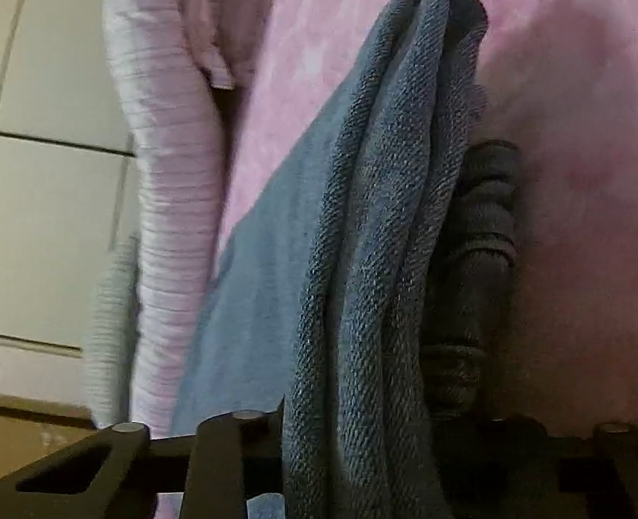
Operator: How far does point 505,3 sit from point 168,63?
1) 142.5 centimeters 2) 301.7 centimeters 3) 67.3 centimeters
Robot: 3) 67.3 centimeters
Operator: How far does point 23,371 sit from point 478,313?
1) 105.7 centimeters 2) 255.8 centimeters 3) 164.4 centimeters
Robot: 2) 255.8 centimeters
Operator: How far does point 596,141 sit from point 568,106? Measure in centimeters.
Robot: 1.8 centimeters
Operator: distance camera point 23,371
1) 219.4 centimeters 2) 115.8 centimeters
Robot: 1) 219.4 centimeters
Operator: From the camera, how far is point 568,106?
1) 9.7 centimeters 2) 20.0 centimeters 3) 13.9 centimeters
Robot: 3) 13.9 centimeters
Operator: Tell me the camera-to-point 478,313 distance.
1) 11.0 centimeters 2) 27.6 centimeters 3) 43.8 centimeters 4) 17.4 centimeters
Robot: 1) 11.0 centimeters
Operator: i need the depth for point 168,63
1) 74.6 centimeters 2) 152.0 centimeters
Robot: 1) 74.6 centimeters
